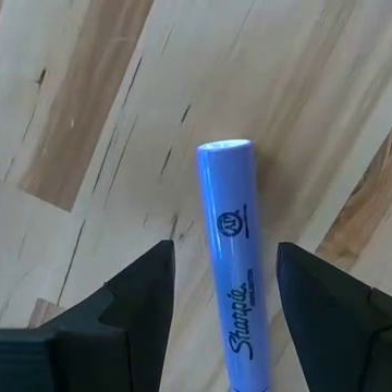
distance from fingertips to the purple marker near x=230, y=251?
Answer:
0.5 cm
